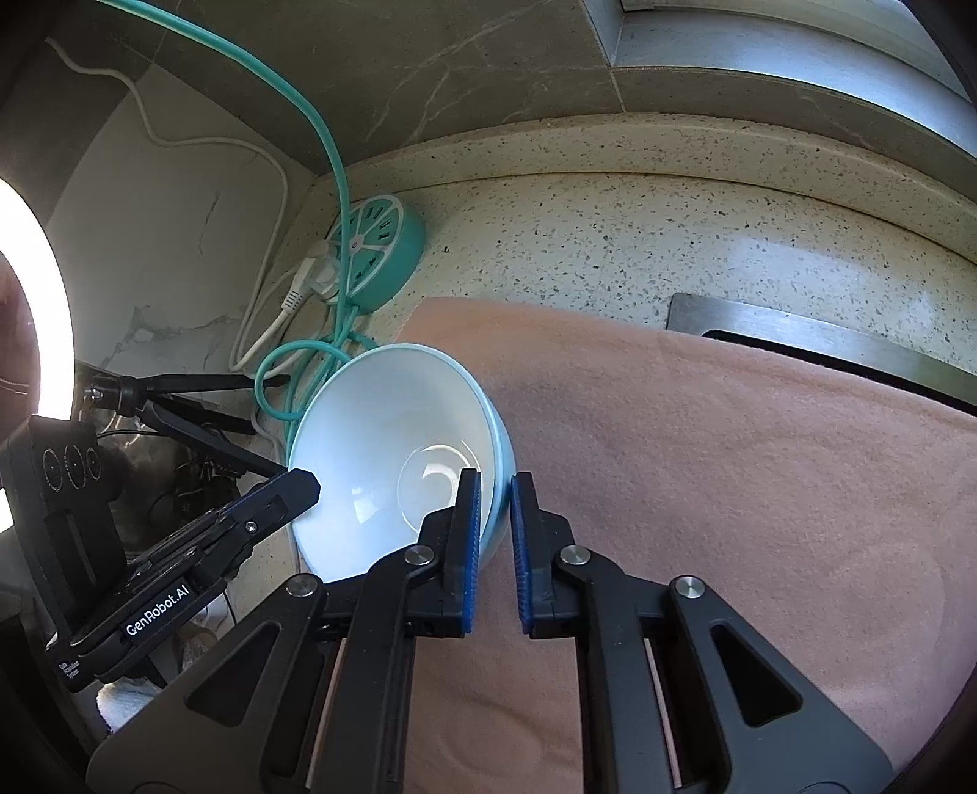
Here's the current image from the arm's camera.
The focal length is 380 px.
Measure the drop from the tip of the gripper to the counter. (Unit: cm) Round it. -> 8 cm
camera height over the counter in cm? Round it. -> 20 cm
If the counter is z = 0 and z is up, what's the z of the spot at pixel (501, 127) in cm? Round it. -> 5 cm
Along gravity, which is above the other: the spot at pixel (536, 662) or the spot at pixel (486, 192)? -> the spot at pixel (536, 662)
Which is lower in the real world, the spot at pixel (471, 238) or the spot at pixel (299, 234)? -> the spot at pixel (471, 238)
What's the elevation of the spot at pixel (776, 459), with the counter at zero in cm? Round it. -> 3 cm
